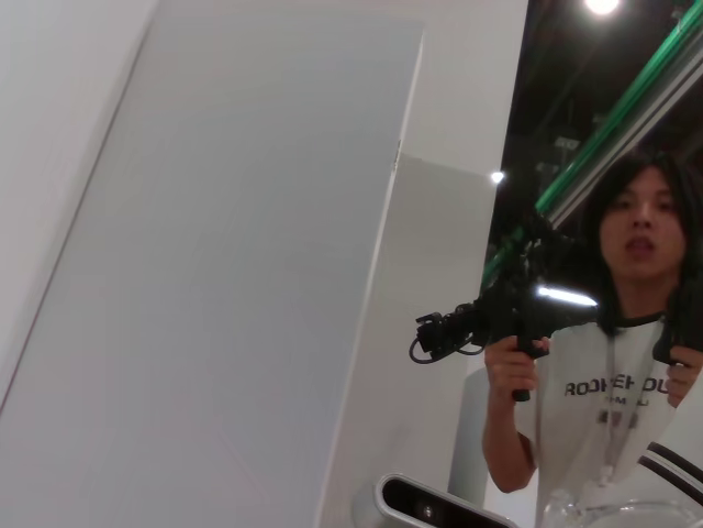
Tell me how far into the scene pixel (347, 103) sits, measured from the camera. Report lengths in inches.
35.9 inches

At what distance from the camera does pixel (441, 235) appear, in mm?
2011 millimeters

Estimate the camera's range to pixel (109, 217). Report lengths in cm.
83.5 centimeters

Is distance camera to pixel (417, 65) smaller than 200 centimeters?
yes

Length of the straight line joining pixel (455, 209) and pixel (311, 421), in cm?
134.7 centimeters

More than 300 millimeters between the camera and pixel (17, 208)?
yes

